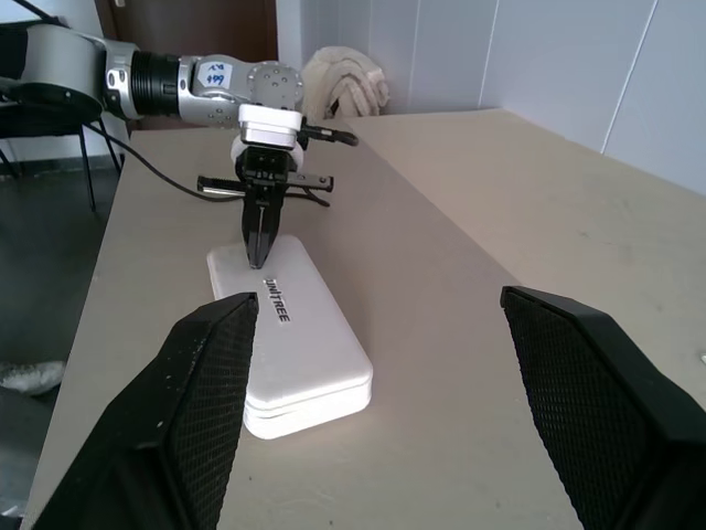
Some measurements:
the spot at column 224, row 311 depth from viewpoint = 8 cm
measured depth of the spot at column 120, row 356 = 33 cm
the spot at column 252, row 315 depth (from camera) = 10 cm
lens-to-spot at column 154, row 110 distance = 39 cm
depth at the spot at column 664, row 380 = 6 cm
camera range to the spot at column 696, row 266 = 44 cm
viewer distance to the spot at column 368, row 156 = 68 cm
